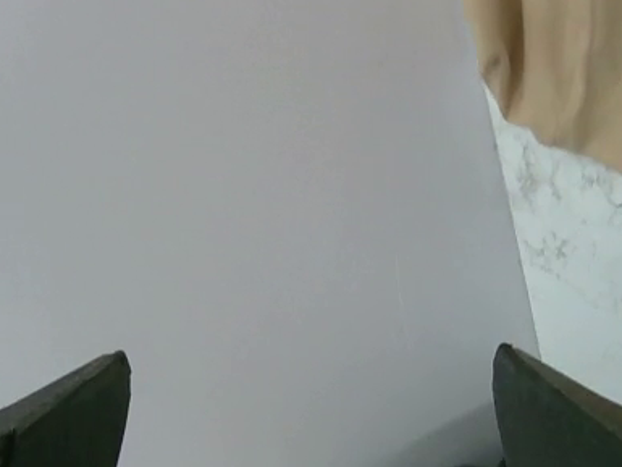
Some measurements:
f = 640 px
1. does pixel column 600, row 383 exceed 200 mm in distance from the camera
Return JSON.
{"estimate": true}
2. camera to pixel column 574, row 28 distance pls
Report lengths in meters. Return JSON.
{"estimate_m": 0.267}
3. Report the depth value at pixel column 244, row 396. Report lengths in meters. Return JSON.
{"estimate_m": 0.383}
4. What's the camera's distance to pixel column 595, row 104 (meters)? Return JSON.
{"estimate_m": 0.277}
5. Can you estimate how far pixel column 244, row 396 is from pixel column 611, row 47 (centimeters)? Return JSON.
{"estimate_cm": 26.9}
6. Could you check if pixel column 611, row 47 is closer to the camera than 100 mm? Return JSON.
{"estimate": false}
